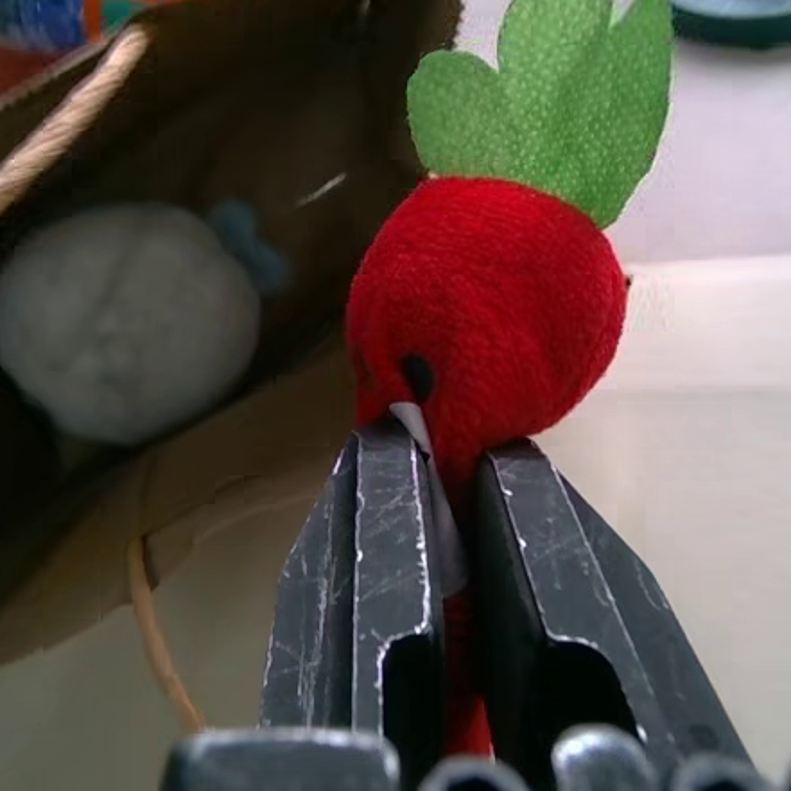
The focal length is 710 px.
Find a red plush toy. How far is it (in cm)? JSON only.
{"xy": [486, 316], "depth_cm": 8.4}
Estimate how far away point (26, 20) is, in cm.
41.0
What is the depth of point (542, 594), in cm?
6.1
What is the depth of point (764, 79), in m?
0.29
